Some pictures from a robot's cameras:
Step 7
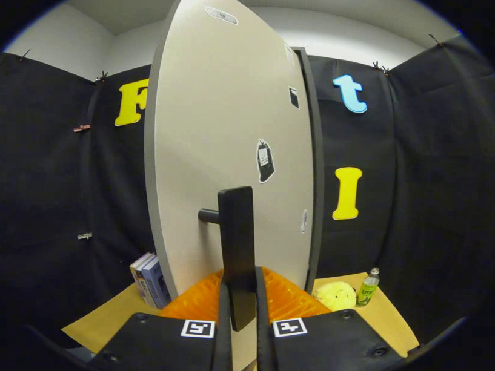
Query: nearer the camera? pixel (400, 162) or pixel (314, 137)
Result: pixel (314, 137)
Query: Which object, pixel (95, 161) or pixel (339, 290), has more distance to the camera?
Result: pixel (95, 161)
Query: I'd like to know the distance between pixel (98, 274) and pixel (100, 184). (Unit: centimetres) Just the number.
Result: 62.0
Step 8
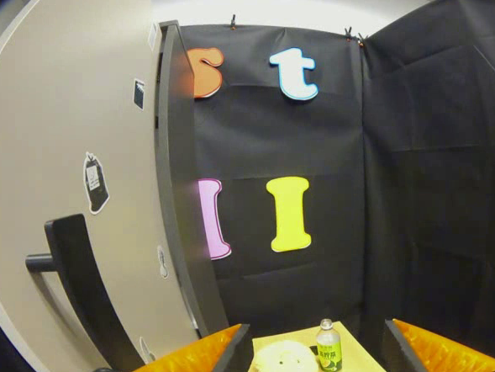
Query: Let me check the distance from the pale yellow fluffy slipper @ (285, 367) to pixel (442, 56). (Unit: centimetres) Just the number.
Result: 104.4
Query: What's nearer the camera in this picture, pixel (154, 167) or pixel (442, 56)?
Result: pixel (154, 167)
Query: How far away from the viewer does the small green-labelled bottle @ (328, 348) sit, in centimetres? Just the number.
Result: 51.5
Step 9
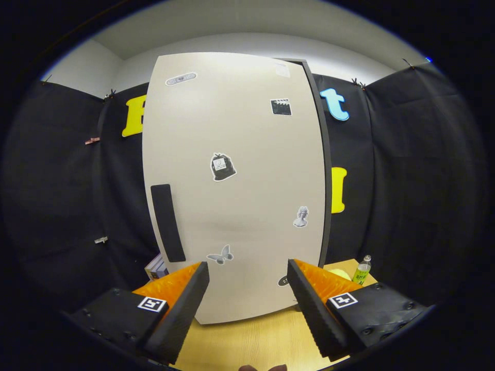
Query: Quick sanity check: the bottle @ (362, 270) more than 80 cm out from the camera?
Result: Nope.
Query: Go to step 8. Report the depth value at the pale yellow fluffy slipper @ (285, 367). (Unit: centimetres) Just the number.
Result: 50.8
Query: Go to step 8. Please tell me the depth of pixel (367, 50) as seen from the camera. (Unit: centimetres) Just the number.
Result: 91.4
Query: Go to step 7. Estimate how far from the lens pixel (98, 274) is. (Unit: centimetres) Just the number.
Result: 80.5
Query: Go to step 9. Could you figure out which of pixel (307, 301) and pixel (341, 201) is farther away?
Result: pixel (341, 201)
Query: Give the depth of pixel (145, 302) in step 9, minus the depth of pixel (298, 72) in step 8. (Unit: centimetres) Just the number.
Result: -87.1
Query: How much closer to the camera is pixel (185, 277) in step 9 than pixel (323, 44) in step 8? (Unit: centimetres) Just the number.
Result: 84.7
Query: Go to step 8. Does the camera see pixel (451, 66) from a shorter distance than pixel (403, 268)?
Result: Yep.
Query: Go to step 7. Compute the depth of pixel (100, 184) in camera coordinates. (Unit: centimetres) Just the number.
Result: 86.6
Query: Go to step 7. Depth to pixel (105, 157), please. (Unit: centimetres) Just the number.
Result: 84.4
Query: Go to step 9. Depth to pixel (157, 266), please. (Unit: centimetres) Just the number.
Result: 46.4
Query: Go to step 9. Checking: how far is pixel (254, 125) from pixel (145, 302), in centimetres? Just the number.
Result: 30.2
